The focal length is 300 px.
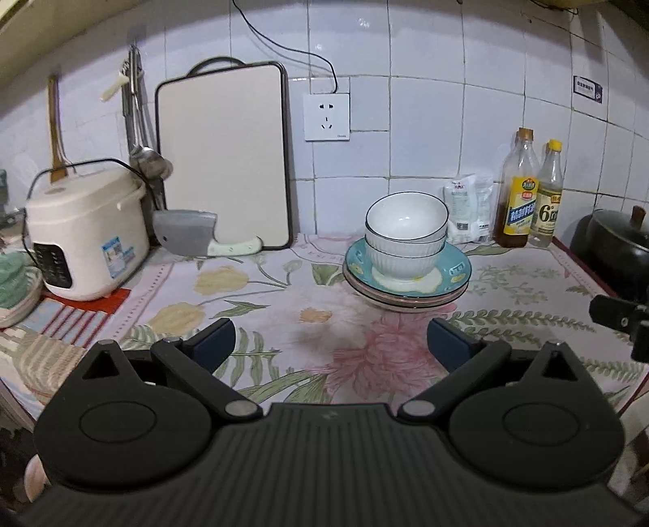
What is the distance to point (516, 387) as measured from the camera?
2.42 inches

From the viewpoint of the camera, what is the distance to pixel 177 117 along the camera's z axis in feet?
1.659

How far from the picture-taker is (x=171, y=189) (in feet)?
1.834

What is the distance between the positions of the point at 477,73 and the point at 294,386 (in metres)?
0.622

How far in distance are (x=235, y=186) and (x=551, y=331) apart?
0.597m

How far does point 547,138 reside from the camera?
0.513 m

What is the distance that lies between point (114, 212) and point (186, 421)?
1.731 ft

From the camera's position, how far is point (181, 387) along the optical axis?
7.2 cm

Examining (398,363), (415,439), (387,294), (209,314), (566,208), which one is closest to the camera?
(415,439)

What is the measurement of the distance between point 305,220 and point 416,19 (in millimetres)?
475

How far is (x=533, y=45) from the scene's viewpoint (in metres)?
0.417

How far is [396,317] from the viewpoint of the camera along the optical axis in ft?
1.335

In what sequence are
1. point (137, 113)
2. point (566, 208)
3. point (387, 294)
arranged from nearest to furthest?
point (387, 294), point (137, 113), point (566, 208)

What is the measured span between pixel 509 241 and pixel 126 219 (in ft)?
2.539

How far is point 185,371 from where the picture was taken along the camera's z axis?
0.242ft

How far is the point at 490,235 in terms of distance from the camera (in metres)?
0.622

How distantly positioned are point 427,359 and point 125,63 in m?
0.765

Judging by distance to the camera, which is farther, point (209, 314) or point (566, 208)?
point (566, 208)

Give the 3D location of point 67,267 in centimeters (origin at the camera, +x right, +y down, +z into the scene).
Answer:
(-44.3, 2.8, 37.6)

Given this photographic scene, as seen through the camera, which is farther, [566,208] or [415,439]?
[566,208]

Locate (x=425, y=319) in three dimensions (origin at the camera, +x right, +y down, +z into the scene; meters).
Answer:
(0.137, 0.095, 0.400)

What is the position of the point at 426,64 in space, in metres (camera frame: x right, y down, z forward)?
(0.190, -0.353, 0.473)

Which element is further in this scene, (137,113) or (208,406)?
(137,113)
